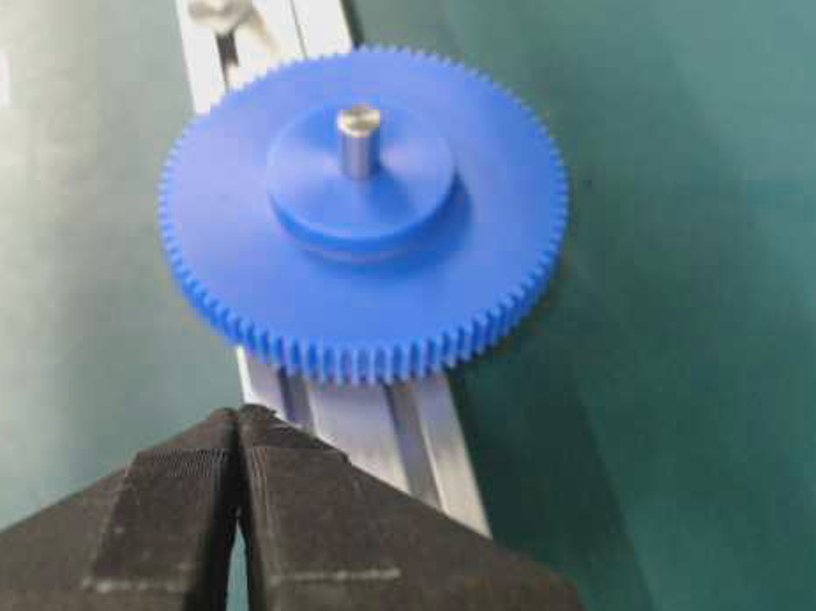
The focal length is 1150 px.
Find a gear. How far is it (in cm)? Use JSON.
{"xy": [350, 276], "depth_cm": 32.0}
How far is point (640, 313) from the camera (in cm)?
36.8
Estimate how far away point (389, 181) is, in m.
0.327
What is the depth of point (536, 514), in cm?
33.6
